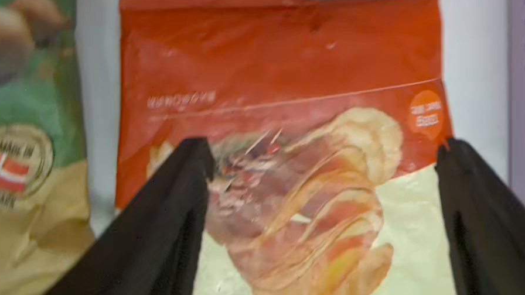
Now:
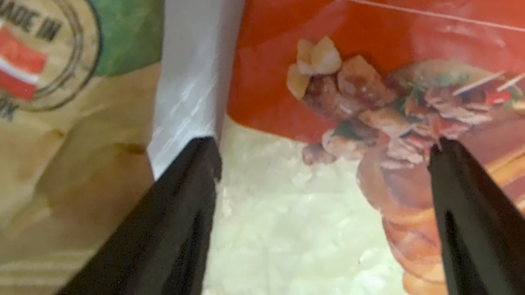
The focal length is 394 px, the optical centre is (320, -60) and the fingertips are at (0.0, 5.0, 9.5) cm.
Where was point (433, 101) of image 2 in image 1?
[236, 161]
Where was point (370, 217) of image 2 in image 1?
[219, 253]
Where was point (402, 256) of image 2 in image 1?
[250, 275]
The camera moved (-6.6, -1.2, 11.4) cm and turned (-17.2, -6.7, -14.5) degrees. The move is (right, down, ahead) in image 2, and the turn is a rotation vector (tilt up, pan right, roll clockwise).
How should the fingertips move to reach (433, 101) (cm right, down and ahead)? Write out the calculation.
Same point in image 1: (236, 161)
Lens distortion: small
Without the rotation = (236, 161) rotated by (17.2, 6.7, 14.5) degrees = (257, 4)
Disparity in x = 257 - 433 = -176 px
Pixels from centre = 257 - 320 = -63 px
Depth = (focal length * move right - pixels from centre * move ahead) / disparity = (394 * (-6.6) - (-63) * 11.4) / (-176) = (-2600.4 - (-718.2)) / (-176) = -1882.2 / (-176) = 10.7 cm
Right of the camera ~ 3.1 cm
Down from the camera ~ 4.1 cm
Offset = (right, down, depth) - fingertips = (3.1, 4.1, 10.7) - (0.0, 5.0, 9.5) = (3.1, -0.9, 1.2) cm
Is that point where the fingertips would close? maybe
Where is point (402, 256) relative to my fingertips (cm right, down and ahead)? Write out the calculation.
Same point in image 1: (250, 275)
Lens distortion: small
Without the rotation = (250, 275) rotated by (17.2, 6.7, 14.5) degrees = (251, 89)
Disparity in y = 89 - 256 = -167 px
Pixels from centre = 89 - (-60) = 149 px
Depth = (focal length * move down - pixels from centre * move ahead) / disparity = (394 * (-1.2) - 149 * 11.4) / (-167) = (-472.8 - 1698.6) / (-167) = -2171.4 / (-167) = 13.0 cm
Right of the camera ~ 2.7 cm
Down from the camera ~ 9.8 cm
Offset = (right, down, depth) - fingertips = (2.7, 9.8, 13.0) - (0.0, 5.0, 9.5) = (2.7, 4.8, 3.5) cm
Is that point where the fingertips would close? no
